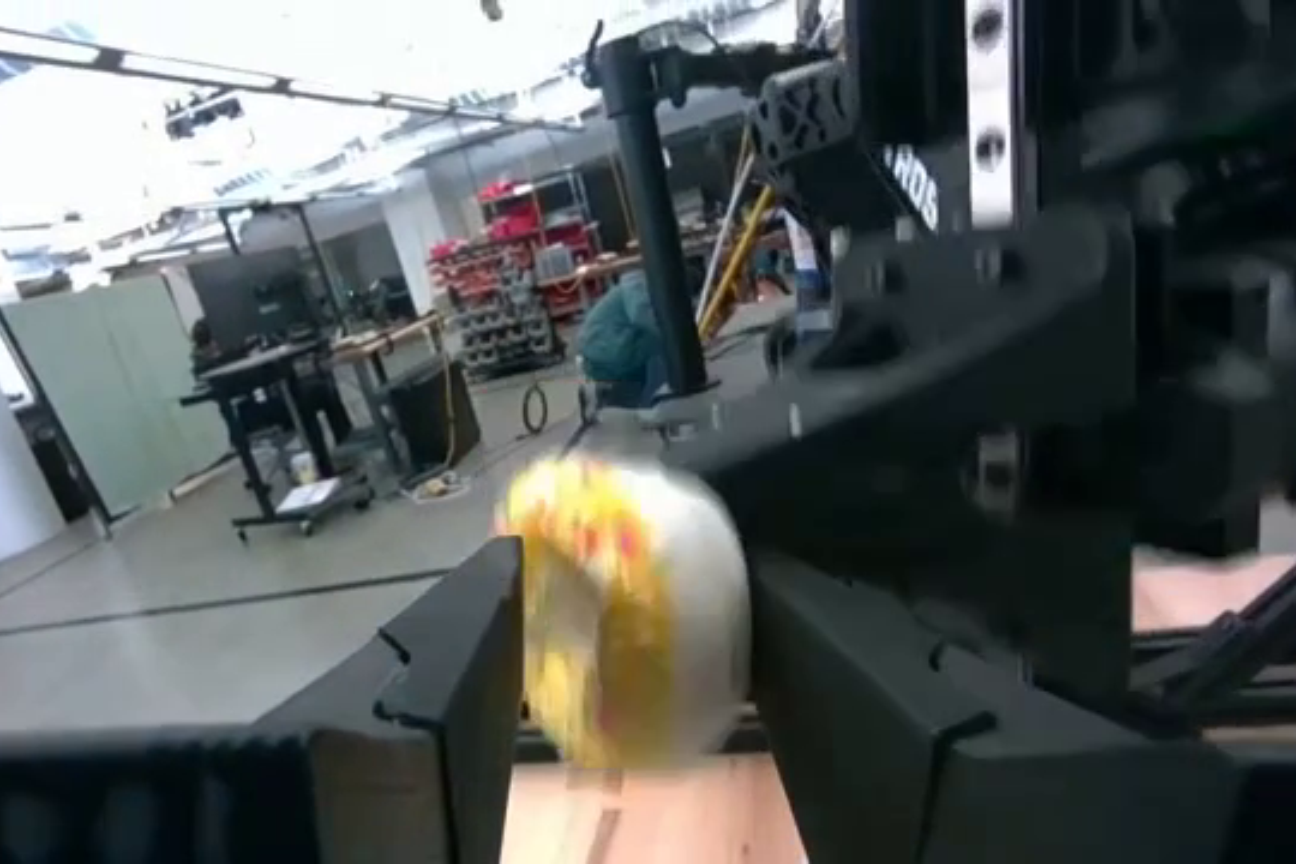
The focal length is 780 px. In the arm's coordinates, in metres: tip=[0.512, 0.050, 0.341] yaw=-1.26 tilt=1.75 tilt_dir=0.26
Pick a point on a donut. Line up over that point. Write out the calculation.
Donut: pixel (622, 610)
Where the gripper would land: (642, 575)
Error right in the picture ≈ -0.004 m
Error up in the picture ≈ -0.015 m
Picture right, in the arm's axes = (cos(yaw), sin(yaw)) = (cos(-1.26), sin(-1.26)) = (0.306, -0.952)
Picture up, in the arm's axes = (-sin(yaw), cos(yaw)) = (0.952, 0.306)
Move = error right × picture right + error up × picture up = -0.004 × (0.306, -0.952) + (-0.015) × (0.952, 0.306) = (-0.016, -0.001) m
Target = tip + move = (0.512, 0.050) + (-0.016, -0.001) = (0.496, 0.049) m
Distance to move = √((-0.016)² + (-0.001)²) = 0.016 m
Lined up before the move (within 0.02 m)? 0.016 < 0.02, so yes
